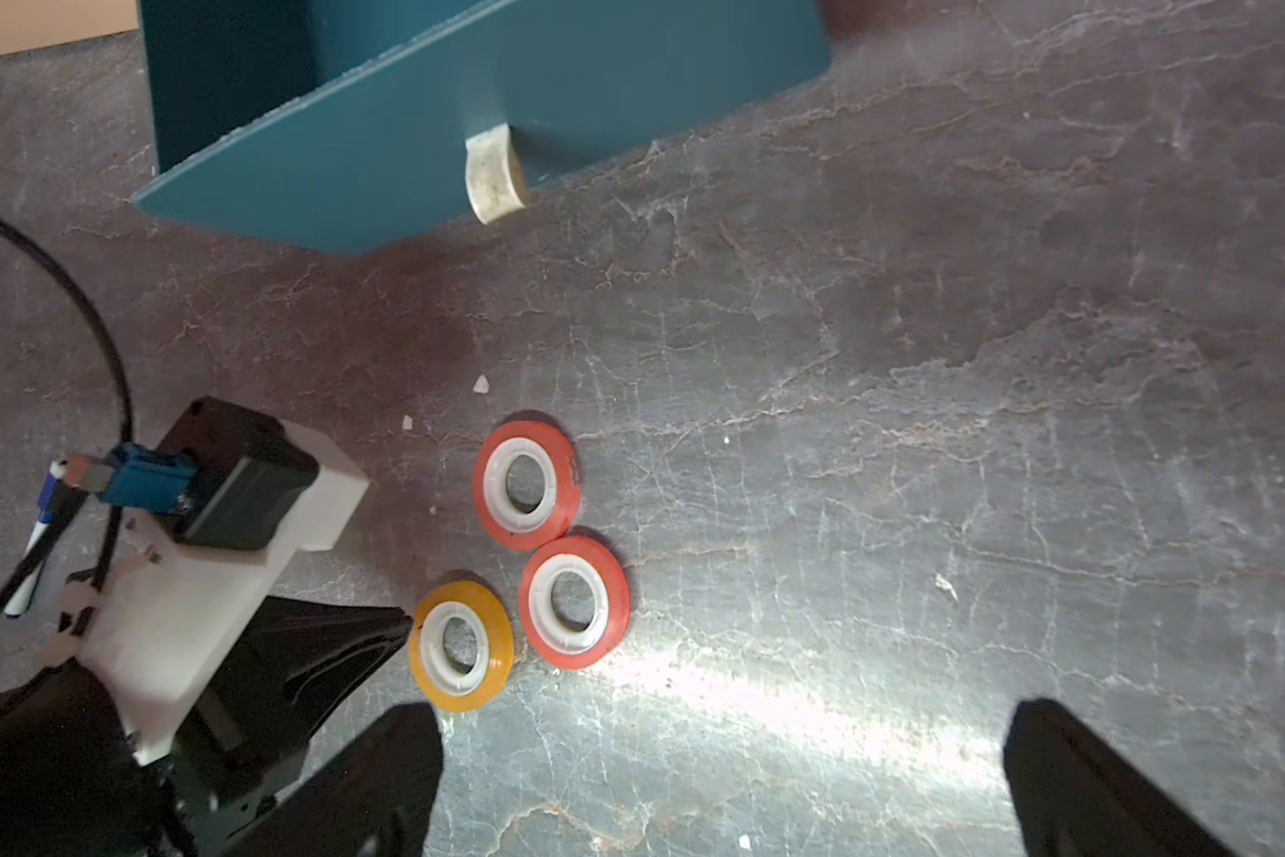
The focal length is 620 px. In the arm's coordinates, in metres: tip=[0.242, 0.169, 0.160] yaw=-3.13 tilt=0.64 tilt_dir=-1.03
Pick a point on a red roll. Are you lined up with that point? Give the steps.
Red roll: at (568, 646)
Where the gripper would land if lowered straight down: (855, 564)
Gap right in the picture ≈ -0.122 m
Gap up in the picture ≈ -0.041 m
Picture right, in the arm's axes = (cos(yaw), sin(yaw)) = (cos(-3.13), sin(-3.13)) = (-1.000, -0.012)
Picture up, in the arm's axes = (-sin(yaw), cos(yaw)) = (0.012, -1.000)
Move = gap right * picture right + gap up * picture up = -0.122 * (-1.000, -0.012) + (-0.041) * (0.012, -1.000) = (0.122, 0.042) m
Goal = tip + move = (0.242, 0.169) + (0.122, 0.042) = (0.364, 0.211) m
Length of the move = sqrt(0.122^2 + 0.042^2) = 0.129 m
Lined up (within 0.02 m)? 0.129 >= 0.02, so no
